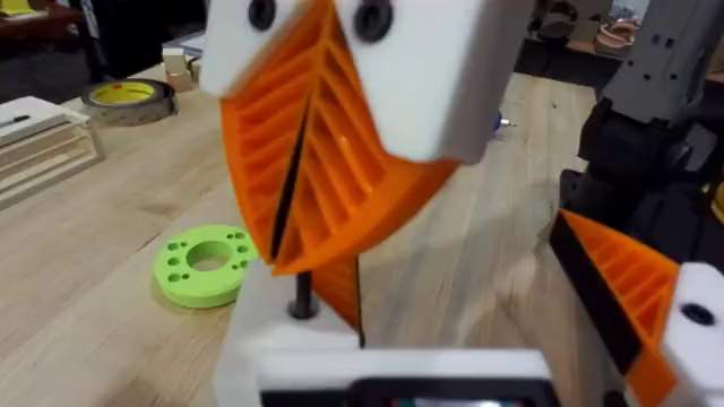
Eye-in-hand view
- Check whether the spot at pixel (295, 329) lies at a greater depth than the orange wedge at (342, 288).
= Nope
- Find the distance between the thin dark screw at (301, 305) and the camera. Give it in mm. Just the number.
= 129
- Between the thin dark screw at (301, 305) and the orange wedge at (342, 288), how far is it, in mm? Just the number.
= 41
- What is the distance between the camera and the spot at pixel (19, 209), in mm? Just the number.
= 415
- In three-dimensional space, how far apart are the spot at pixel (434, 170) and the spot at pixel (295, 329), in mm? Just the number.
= 62
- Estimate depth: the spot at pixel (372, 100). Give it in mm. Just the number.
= 111
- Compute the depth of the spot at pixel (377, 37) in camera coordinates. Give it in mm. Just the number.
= 108
